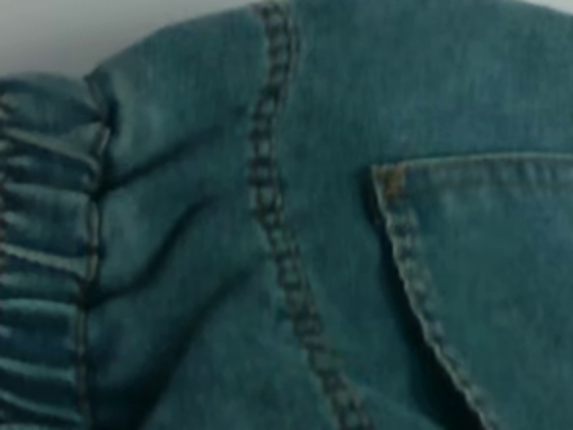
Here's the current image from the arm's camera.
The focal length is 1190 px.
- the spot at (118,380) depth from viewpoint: 23 centimeters.
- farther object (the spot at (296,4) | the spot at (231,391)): The spot at (296,4).
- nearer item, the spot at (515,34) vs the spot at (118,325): The spot at (118,325).
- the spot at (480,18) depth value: 33 centimeters.
